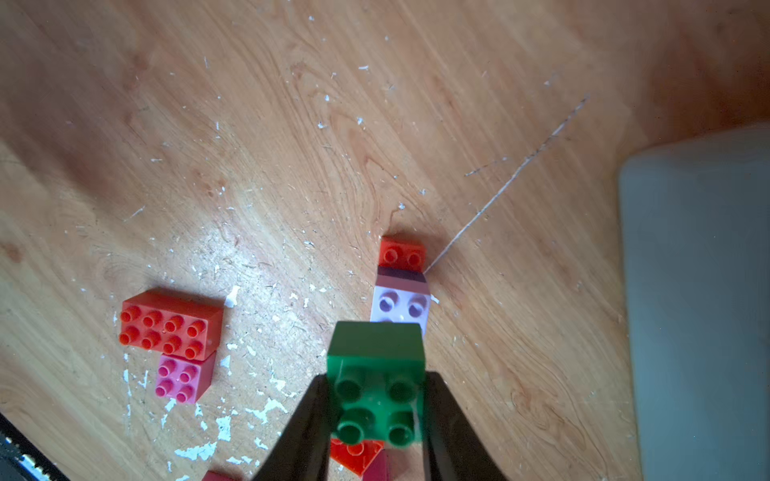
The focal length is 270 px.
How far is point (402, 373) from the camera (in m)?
0.081
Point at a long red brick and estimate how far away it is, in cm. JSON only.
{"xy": [170, 322], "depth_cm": 19.7}
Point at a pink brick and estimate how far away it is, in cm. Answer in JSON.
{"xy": [184, 380], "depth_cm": 20.0}
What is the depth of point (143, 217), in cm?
20.8
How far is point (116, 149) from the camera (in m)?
0.200
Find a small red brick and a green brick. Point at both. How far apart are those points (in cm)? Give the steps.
Small red brick: pixel (402, 251), depth ≈ 18.7 cm
Green brick: pixel (374, 357), depth ≈ 8.2 cm
Gap across the image ≈ 3.0 cm
Depth gap = 18.7 - 8.2 = 10.5 cm
Straight-line distance = sqrt(gap across the image^2 + depth gap^2) = sqrt(3.0^2 + 10.5^2) = 10.9 cm
